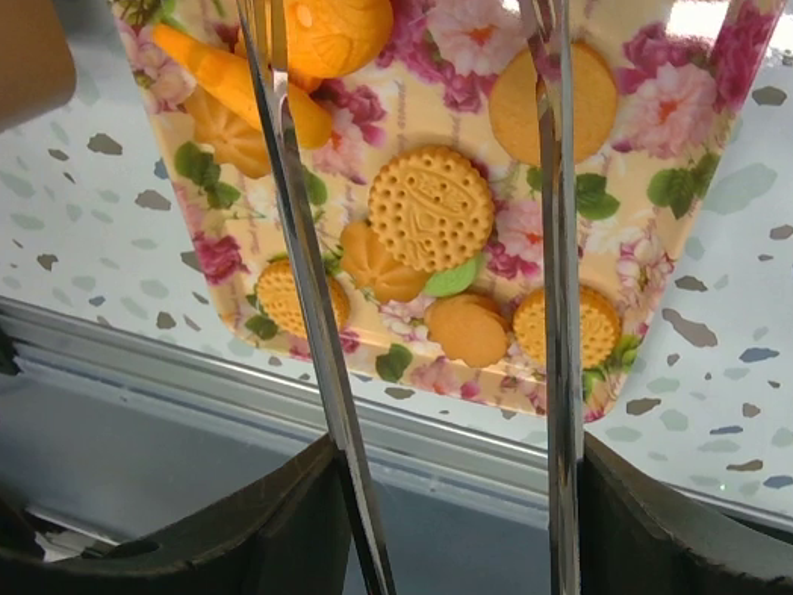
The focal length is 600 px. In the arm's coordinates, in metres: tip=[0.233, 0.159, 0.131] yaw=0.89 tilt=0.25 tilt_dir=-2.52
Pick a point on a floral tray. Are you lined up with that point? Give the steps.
Floral tray: at (683, 79)
Spot straight below the gripper: (458, 439)
Offset right in the image ≈ 0.043 m
Offset up in the image ≈ 0.048 m
Image right, in the arm's axes = (cos(yaw), sin(yaw)) = (cos(0.89), sin(0.89)) = (0.629, 0.777)
Image up, in the arm's axes = (-sin(yaw), cos(yaw)) = (-0.777, 0.629)
Move = offset right * image right + offset up * image up = 0.043 * (0.629, 0.777) + 0.048 * (-0.777, 0.629) = (-0.010, 0.064) m
Target = tip + move = (0.233, 0.159) + (-0.010, 0.064) = (0.223, 0.223) m
Distance to move = sqrt((-0.010)^2 + 0.064^2) = 0.065 m
Lined up (within 0.02 m)? 0.065 >= 0.02, so no
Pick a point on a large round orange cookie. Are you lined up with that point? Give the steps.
Large round orange cookie: at (430, 200)
Spot straight below the gripper: (458, 439)
Offset right in the image ≈ -0.038 m
Offset up in the image ≈ 0.001 m
Image right, in the arm's axes = (cos(yaw), sin(yaw)) = (cos(0.89), sin(0.89)) = (0.629, 0.777)
Image up, in the arm's axes = (-sin(yaw), cos(yaw)) = (-0.777, 0.629)
Move = offset right * image right + offset up * image up = -0.038 * (0.629, 0.777) + 0.001 * (-0.777, 0.629) = (-0.025, -0.029) m
Target = tip + move = (0.233, 0.159) + (-0.025, -0.029) = (0.208, 0.130) m
Distance to move = sqrt((-0.025)^2 + (-0.029)^2) = 0.038 m
Lined up (within 0.02 m)? 0.038 >= 0.02, so no
